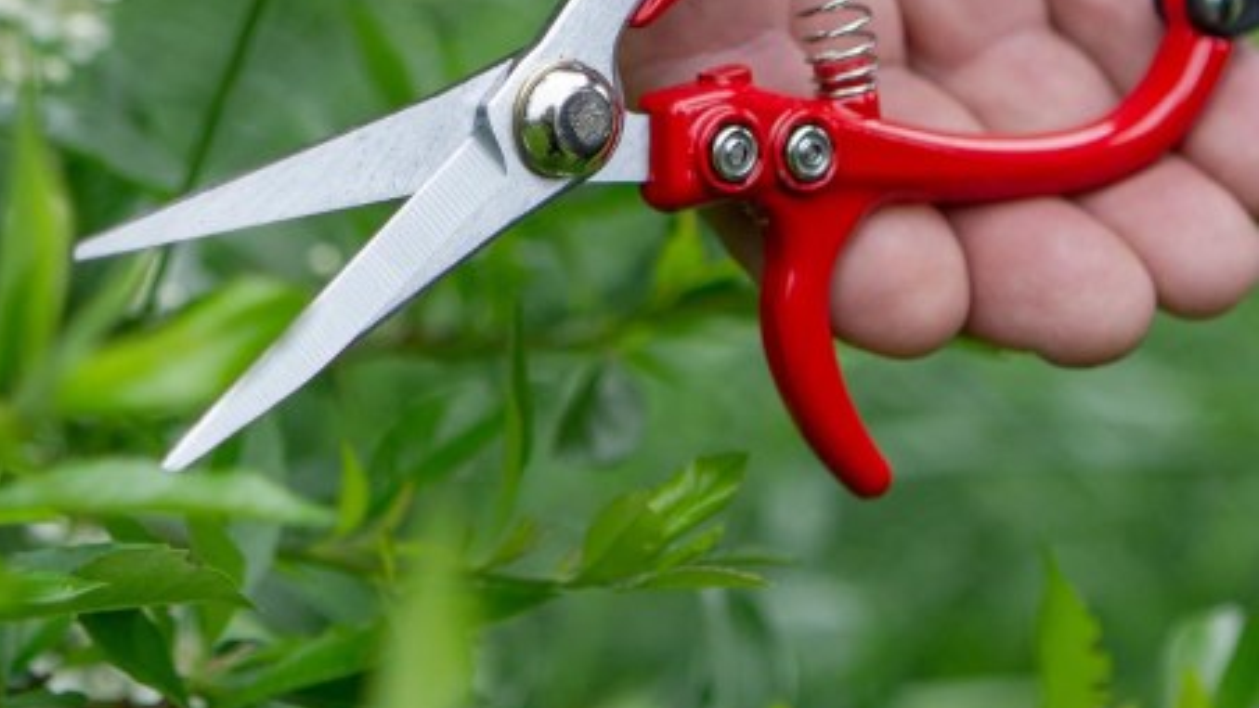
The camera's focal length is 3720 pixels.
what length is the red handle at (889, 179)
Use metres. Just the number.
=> 0.086
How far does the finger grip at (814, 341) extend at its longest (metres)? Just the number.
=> 0.043
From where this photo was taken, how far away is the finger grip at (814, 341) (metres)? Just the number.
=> 0.537
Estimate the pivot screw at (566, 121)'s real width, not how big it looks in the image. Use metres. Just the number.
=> 0.015
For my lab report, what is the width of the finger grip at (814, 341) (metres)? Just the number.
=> 0.010
